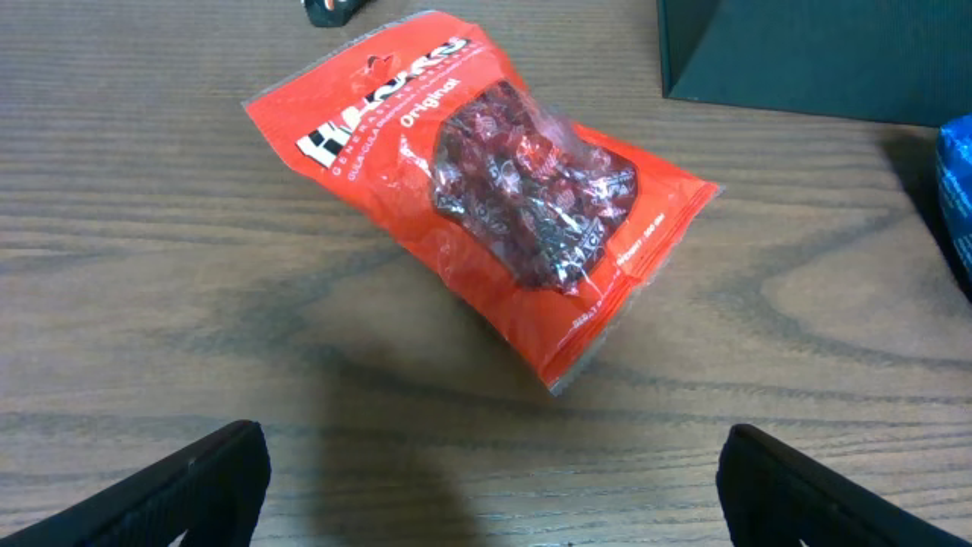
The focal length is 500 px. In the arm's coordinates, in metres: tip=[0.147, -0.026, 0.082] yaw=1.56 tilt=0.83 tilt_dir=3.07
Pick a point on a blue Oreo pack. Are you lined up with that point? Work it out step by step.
Blue Oreo pack: at (949, 195)
Where the gripper would land, going straight down: (467, 455)
Error right in the picture ≈ 0.209 m
Error up in the picture ≈ 0.110 m
Picture right, in the arm's axes = (cos(yaw), sin(yaw)) = (cos(1.56), sin(1.56)) = (0.011, 1.000)
Picture up, in the arm's axes = (-sin(yaw), cos(yaw)) = (-1.000, 0.011)
Move = error right × picture right + error up × picture up = 0.209 × (0.011, 1.000) + 0.110 × (-1.000, 0.011) = (-0.108, 0.210) m
Goal = tip + move = (0.147, -0.026) + (-0.108, 0.210) = (0.039, 0.184) m
Length of the move = √((-0.108)² + 0.210²) = 0.236 m
Lined up (within 0.02 m)? 0.236 ≥ 0.02, so no
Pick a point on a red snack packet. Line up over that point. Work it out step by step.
Red snack packet: at (541, 211)
Where the gripper would land, going straight down: (467, 455)
Error right in the picture ≈ 0.023 m
Error up in the picture ≈ 0.083 m
Picture right, in the arm's axes = (cos(yaw), sin(yaw)) = (cos(1.56), sin(1.56)) = (0.011, 1.000)
Picture up, in the arm's axes = (-sin(yaw), cos(yaw)) = (-1.000, 0.011)
Move = error right × picture right + error up × picture up = 0.023 × (0.011, 1.000) + 0.083 × (-1.000, 0.011) = (-0.083, 0.024) m
Goal = tip + move = (0.147, -0.026) + (-0.083, 0.024) = (0.064, -0.002) m
Length of the move = √((-0.083)² + 0.024²) = 0.086 m
Lined up to begin with (within 0.02 m)? 0.086 ≥ 0.02, so no
